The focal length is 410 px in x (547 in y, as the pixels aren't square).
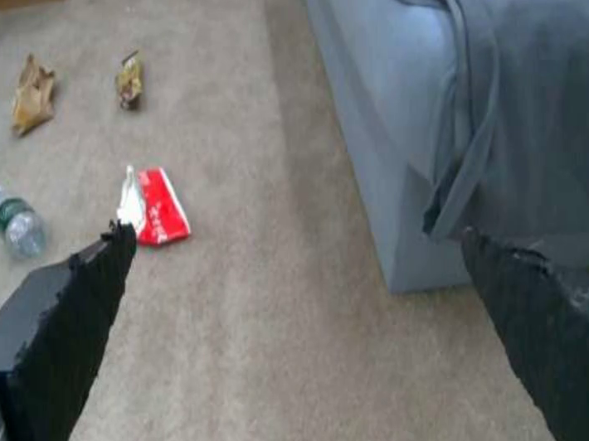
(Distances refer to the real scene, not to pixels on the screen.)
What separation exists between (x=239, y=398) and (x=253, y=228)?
232 mm

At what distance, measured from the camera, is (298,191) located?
0.710 metres

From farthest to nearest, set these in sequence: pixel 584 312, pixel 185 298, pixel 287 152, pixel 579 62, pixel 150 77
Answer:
pixel 150 77 → pixel 287 152 → pixel 185 298 → pixel 579 62 → pixel 584 312

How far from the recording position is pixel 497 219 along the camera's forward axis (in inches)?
15.62

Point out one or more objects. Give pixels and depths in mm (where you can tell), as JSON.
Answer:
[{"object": "grey-blue sofa", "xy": [385, 132]}, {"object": "crushed red-and-white packet", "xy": [156, 210], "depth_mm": 675}, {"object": "green label", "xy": [11, 212], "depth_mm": 629}, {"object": "gold-yellow snack wrapper", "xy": [130, 82], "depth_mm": 947}, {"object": "beige carpet", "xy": [268, 372], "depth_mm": 512}, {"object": "crumpled brown paper bag", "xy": [31, 94], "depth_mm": 911}]

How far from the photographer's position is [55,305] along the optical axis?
76 mm

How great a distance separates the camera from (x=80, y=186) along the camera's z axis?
759 mm

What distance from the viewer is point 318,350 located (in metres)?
0.526

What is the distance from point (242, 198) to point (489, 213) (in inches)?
16.62

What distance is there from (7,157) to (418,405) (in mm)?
885

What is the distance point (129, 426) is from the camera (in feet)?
1.563

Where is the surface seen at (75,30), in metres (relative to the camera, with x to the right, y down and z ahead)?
(-0.678, -0.441, 1.220)

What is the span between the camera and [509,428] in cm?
45.6

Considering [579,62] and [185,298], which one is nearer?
[579,62]

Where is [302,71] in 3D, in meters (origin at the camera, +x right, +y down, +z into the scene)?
(0.017, -0.260, 0.958)

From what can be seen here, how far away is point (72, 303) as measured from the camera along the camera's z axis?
3.21 inches

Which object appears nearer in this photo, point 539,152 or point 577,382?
point 577,382

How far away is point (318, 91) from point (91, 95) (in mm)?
554
